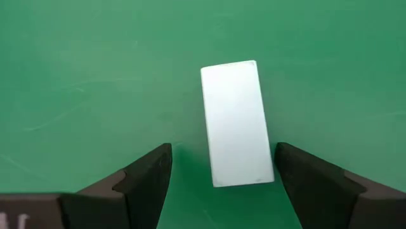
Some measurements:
- Planning a pinch grasp on the pale block located at [236, 123]: how wide is it?
[A] 2.5 cm
[B] 1.3 cm
- A
- How long is the pale block located at [236, 123], as best you can tell?
[A] 3.1 cm
[B] 5.3 cm
[C] 1.0 cm
[D] 1.8 cm
- B
